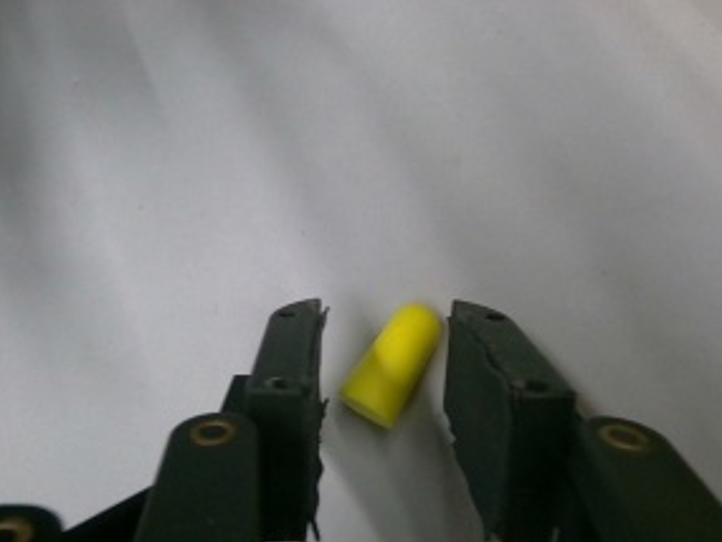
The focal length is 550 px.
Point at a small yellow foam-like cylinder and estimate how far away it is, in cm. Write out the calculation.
Position in the image: (391, 365)
Opposite edges: (362, 417), (426, 307)
Size in the image = √((426 − 362)² + (417 − 307)²) = 127 px
Actual size ≈ 2.5 cm
Depth = focal length × actual size / size in the image = 550 × 2.5 / 127 = 10.8 cm
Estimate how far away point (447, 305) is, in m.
0.118
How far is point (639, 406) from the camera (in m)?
0.106
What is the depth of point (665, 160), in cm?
12.1
